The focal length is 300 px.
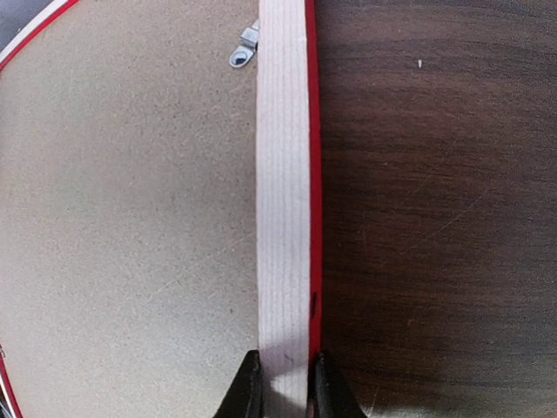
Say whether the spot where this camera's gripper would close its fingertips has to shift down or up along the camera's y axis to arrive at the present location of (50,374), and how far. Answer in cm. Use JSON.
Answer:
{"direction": "down", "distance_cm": 6.9}

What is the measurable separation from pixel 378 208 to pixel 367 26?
0.068 metres

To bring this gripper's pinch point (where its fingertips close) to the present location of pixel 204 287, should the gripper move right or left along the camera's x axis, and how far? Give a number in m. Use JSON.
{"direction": "left", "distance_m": 0.031}

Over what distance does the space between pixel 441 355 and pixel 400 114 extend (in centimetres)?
8.5

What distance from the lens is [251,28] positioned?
10.7 centimetres

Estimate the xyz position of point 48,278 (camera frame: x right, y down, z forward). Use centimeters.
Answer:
(-14.8, 4.5, 14.1)

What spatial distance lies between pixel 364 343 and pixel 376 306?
14mm

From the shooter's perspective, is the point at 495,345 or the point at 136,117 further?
the point at 136,117

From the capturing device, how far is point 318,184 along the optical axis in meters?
0.092

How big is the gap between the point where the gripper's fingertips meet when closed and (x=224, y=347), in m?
0.027

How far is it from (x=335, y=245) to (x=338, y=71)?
61 millimetres

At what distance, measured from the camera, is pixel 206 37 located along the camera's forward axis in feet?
0.372

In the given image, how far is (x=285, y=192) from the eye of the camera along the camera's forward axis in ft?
0.261

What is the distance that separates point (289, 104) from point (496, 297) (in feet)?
0.304

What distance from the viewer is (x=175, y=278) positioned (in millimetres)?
112

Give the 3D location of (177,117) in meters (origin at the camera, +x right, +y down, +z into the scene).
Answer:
(-0.044, -0.038, 0.115)

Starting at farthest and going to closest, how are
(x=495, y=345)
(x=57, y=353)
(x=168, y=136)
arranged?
(x=57, y=353), (x=168, y=136), (x=495, y=345)

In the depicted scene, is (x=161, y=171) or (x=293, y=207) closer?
(x=293, y=207)

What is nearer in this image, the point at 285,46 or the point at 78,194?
the point at 285,46

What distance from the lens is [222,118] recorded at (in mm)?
109

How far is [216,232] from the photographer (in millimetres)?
107

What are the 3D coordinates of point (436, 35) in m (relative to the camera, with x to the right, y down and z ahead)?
(0.057, -0.063, 0.086)

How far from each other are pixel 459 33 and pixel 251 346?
0.462 feet

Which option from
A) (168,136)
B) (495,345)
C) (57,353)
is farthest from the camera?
(57,353)

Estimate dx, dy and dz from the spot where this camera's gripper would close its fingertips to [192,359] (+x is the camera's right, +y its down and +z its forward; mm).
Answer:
(-40, 9, 17)

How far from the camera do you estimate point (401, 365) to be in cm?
8.8

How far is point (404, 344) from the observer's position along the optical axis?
0.089 meters
